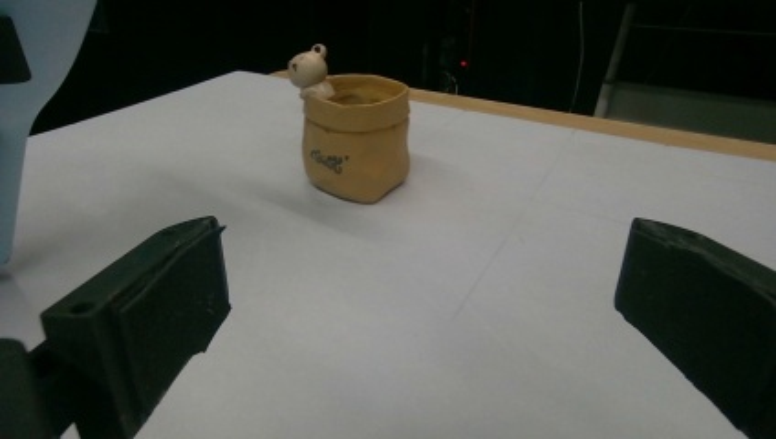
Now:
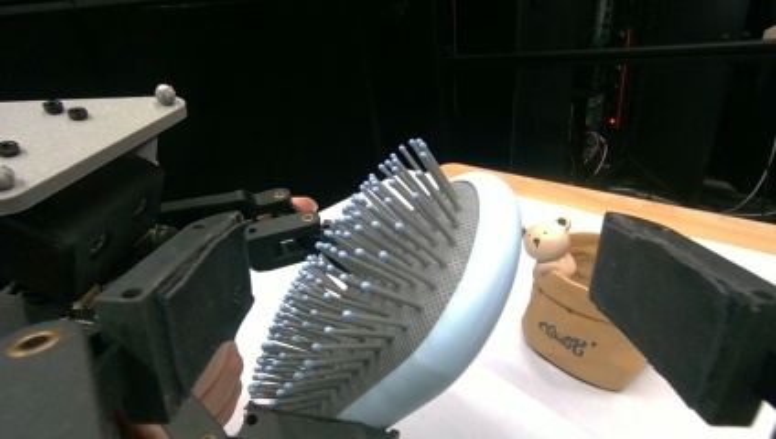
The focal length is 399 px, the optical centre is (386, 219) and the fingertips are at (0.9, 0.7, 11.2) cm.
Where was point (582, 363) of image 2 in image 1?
[343, 180]
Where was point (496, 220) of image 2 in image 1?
out of view
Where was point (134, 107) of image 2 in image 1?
out of view
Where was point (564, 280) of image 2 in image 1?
[320, 101]
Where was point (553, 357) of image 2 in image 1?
[325, 184]
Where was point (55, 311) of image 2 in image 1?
out of view
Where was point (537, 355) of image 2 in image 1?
[316, 188]
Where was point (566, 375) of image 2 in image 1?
[335, 199]
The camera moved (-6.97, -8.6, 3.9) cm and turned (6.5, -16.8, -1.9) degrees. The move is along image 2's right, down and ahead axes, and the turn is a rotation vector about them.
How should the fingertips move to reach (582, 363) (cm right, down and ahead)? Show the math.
Same point in image 1: (343, 180)
Lens distortion: small
Without the rotation = (343, 180) rotated by (-6.5, 16.8, 1.9) degrees = (462, 226)
Parallax in y = 226 − 363 = -137 px
Pixels from centre = 226 − 219 = 7 px
Depth = (focal length × move down − pixels from centre × move ahead) / parallax = (399 × (-8.6) − 7 × 3.9) / (-137) = (-3431.4 − 27.3) / (-137) = -3458.7 / (-137) = 25.2 cm
Right of the camera = (x − centre x) × depth / focal length = (582 − 386) × 25.2 / 399 = 12.4 cm
Down from the camera = (y − centre y) × depth / focal length = (363 − 219) × 25.2 / 399 = 9.1 cm
Offset = (right, down, depth) − fingertips = (12.4, 9.1, 25.2) − (0.9, 0.7, 11.2) = (11.5, 8.4, 14.0) cm
Between the fingers? no
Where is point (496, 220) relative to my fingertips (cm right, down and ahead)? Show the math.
Same point in image 1: out of view, so can't triangulate
Depth ≈ 8.1 cm
Right of the camera = (x − centre x) × depth / focal length = (496 − 386) × 8.1 / 399 = 2.2 cm
Down from the camera = (y − centre y) × depth / focal length = (220 − 219) × 8.1 / 399 = 0.0 cm
Offset = (right, down, depth) − fingertips = (2.2, 0.0, 8.1) − (0.9, 0.7, 11.2) = (1.3, -0.7, -3.1) cm
Between the fingers? maybe
